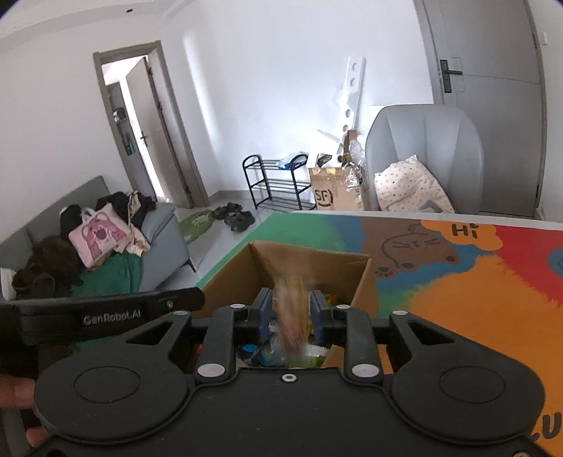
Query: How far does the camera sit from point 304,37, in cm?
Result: 163.2 centimeters.
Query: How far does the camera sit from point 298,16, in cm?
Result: 154.2 centimeters.
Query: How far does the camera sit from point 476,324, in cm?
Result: 24.8 centimeters.
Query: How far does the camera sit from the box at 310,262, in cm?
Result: 29.7 centimeters.
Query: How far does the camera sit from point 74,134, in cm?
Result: 157.4 centimeters.
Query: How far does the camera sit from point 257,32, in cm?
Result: 177.0 centimeters.
